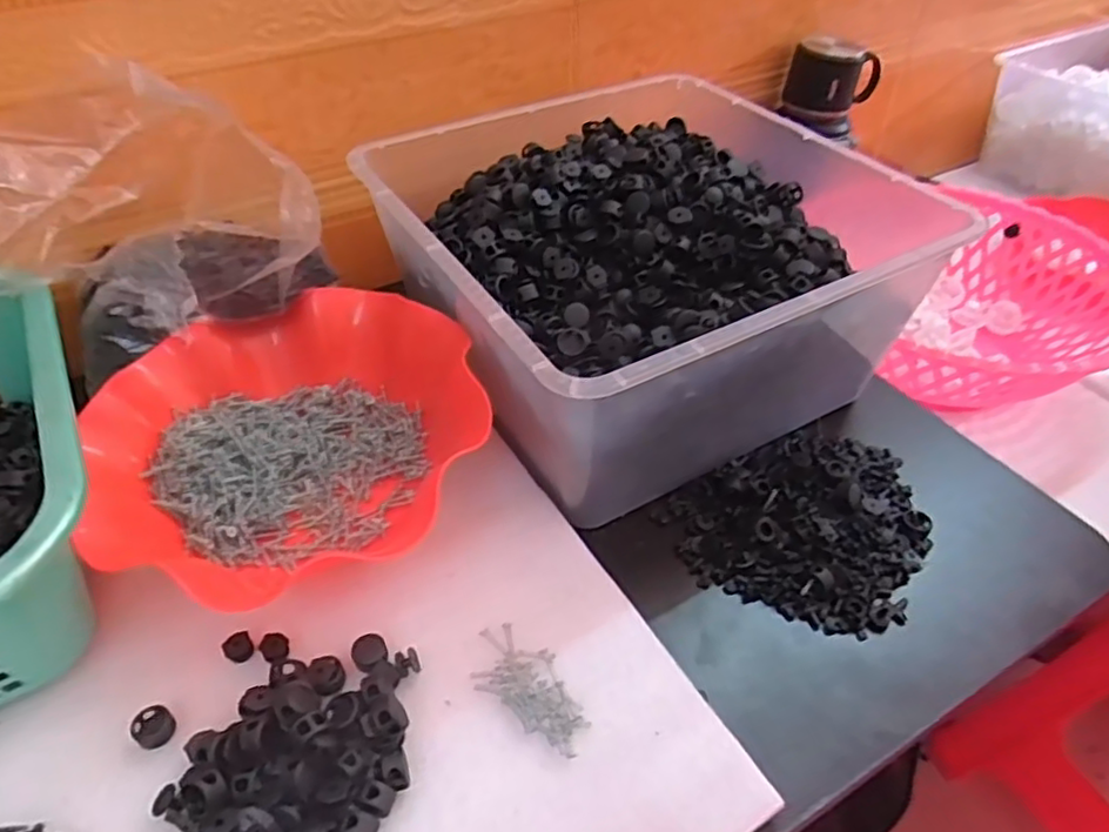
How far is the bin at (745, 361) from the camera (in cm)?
49.4
